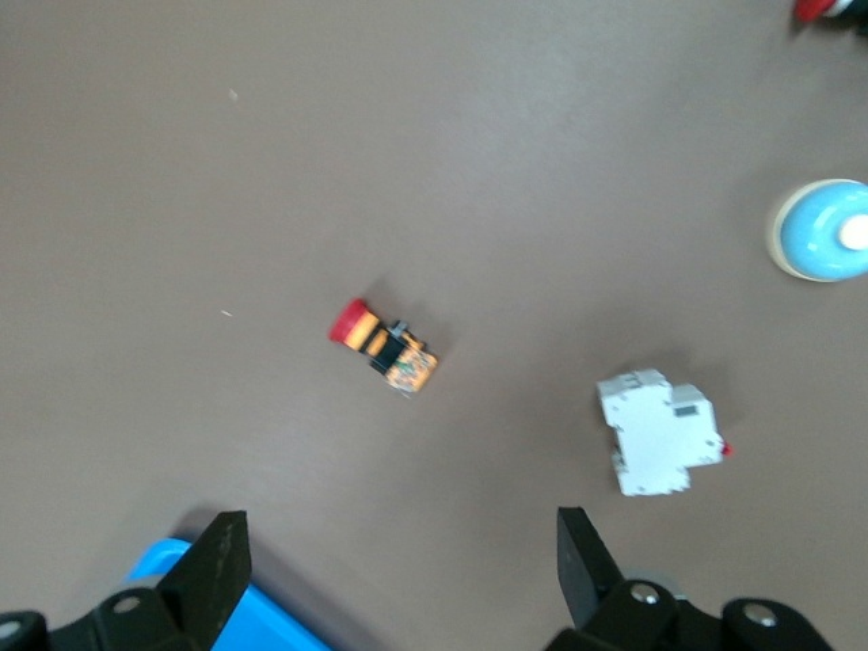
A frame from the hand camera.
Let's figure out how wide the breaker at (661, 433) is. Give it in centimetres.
~6.5 cm
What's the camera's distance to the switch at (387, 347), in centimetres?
~37.9 cm
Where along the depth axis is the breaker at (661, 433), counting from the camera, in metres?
~0.348 m
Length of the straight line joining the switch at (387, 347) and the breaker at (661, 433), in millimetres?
~196 mm
